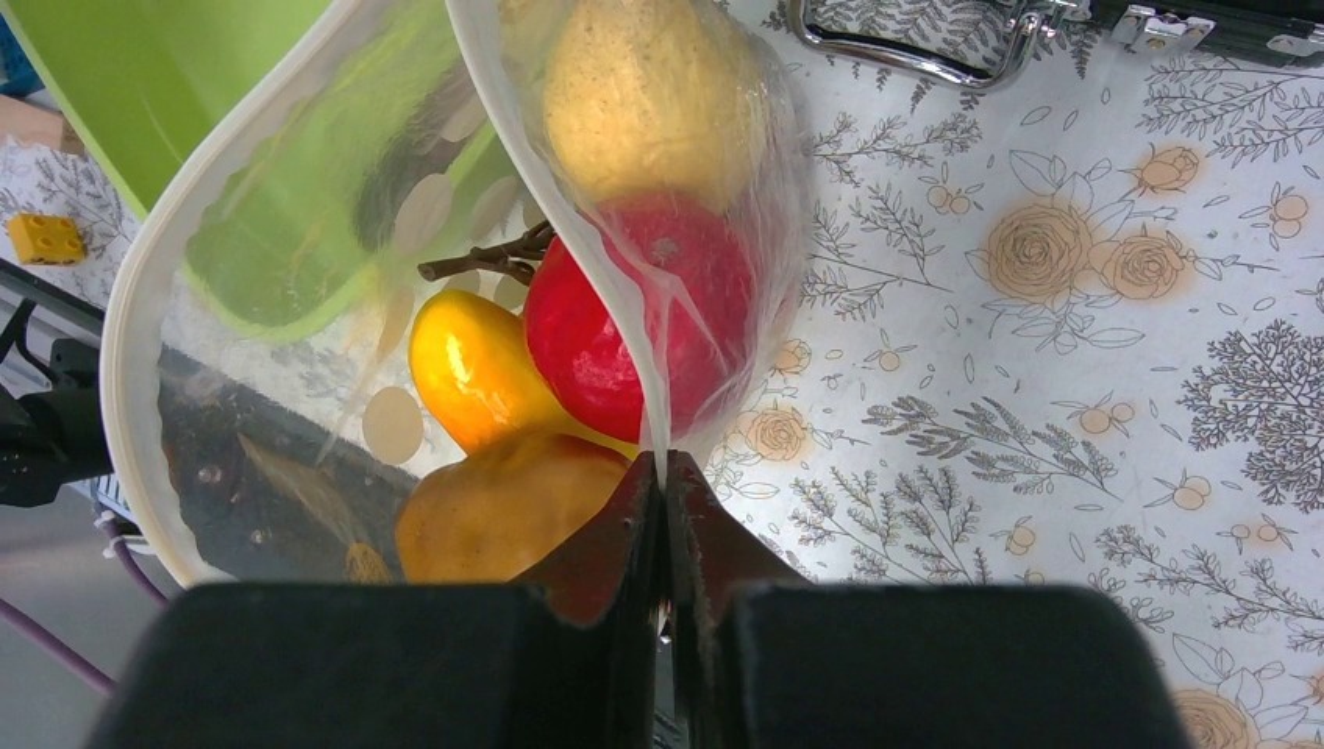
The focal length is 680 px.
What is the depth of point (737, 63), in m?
0.199
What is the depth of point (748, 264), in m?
0.196
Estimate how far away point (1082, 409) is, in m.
0.291
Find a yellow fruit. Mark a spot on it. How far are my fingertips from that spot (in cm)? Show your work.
Where the fingertips would meet: pixel (664, 465), depth ≈ 14.9 cm
Yellow fruit: pixel (498, 506), depth ≈ 19.7 cm
Ahead = object depth - fingertip depth = 19.7 - 14.9 = 4.8 cm
Right of the fingertips ≈ -4.9 cm
Down from the fingertips ≈ 1.8 cm
Total distance = √(ahead² + right² + down²) = √(4.8² + (-4.9)² + 1.8²) = 7.1 cm
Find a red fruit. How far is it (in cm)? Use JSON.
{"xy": [683, 248], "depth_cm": 17.6}
